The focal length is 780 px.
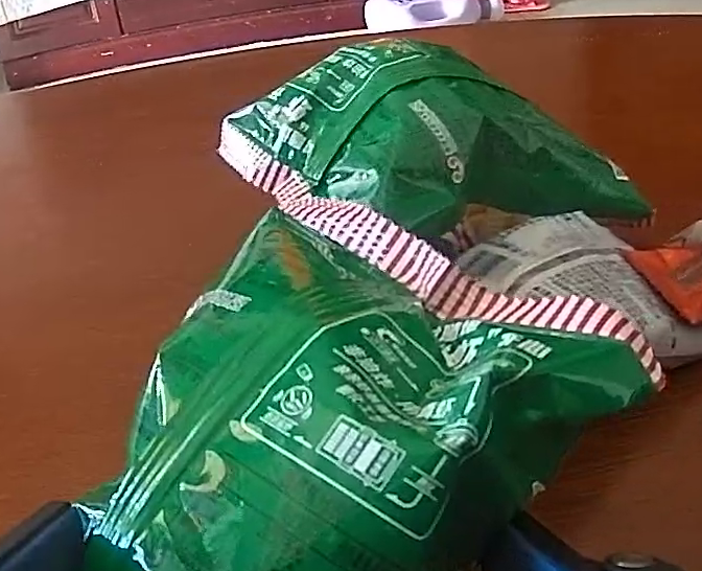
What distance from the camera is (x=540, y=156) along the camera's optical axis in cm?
24.5

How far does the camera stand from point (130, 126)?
414 mm

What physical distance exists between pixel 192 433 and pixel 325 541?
0.031m

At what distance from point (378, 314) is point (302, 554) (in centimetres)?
4.4

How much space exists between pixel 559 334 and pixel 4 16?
198.8cm

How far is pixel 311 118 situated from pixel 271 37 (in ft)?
5.738

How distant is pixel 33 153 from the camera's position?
0.402m

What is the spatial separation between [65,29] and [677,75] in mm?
1751

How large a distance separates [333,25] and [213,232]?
67.37 inches

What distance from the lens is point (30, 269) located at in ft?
1.006

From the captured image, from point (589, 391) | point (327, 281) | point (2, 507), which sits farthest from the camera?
point (2, 507)

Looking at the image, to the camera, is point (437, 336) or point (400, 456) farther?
point (437, 336)

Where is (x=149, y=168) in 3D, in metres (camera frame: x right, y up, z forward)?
(-0.096, 0.057, 0.368)

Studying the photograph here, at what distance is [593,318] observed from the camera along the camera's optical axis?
14.0cm

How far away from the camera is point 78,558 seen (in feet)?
0.411

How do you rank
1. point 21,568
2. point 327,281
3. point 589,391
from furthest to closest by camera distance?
point 327,281 > point 589,391 > point 21,568

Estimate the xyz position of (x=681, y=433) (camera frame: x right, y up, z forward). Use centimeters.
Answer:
(9.5, -4.1, 20.7)

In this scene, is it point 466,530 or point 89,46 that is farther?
point 89,46

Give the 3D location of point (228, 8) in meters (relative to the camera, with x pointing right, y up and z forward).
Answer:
(-0.294, 0.689, 1.846)

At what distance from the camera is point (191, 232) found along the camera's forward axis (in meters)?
0.316

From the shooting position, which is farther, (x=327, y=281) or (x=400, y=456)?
(x=327, y=281)

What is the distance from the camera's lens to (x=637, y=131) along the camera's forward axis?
35.4 centimetres

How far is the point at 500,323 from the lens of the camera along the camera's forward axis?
0.443 feet
